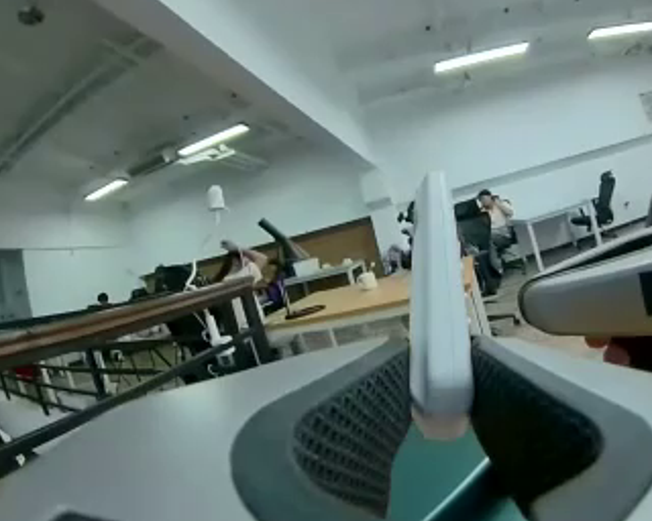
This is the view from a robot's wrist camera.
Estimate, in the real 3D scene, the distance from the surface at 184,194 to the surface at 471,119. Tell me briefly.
I'd say 17.6 ft.
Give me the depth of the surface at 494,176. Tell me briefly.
It's 14.1 ft away.
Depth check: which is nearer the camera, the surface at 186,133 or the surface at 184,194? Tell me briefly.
The surface at 186,133 is closest.
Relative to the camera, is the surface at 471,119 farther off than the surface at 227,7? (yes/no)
Yes
